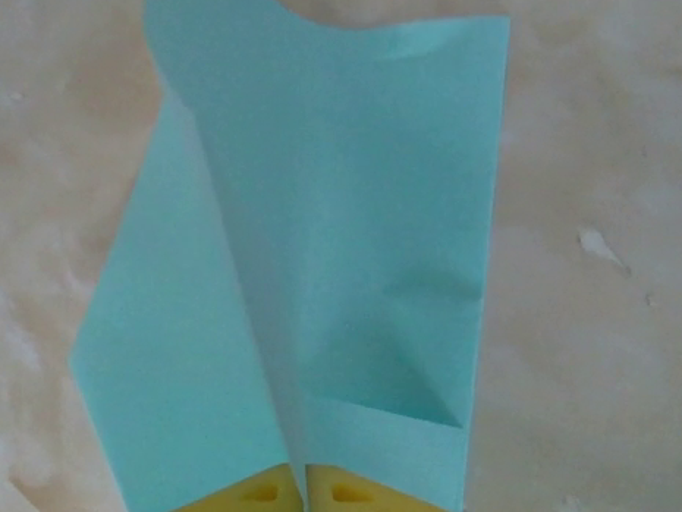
### Range to the paper located at 338,242 (cm)? Tell me briefly.
The distance between the lens and the paper located at 338,242 is 13.5 cm.

### Range to the surface at 277,68 (cm)? Tell me briefly.
The distance between the lens and the surface at 277,68 is 15.0 cm.

### Range to the surface at 223,273 (cm)? Tell me briefly.
The distance between the lens and the surface at 223,273 is 14.3 cm.

### Range to the surface at 525,27 (cm)? Tell me briefly.
The distance between the lens and the surface at 525,27 is 14.6 cm.

### Range to the surface at 35,244 (cm)? Tell me briefly.
The distance between the lens and the surface at 35,244 is 16.2 cm.

### Range to the surface at 663,420 (cm)? Tell me briefly.
The distance between the lens and the surface at 663,420 is 10.8 cm.

### What's the distance to the surface at 368,245 from the camera position (cm)? Tell me briefly.
Measured from the camera, the surface at 368,245 is 13.3 cm away.

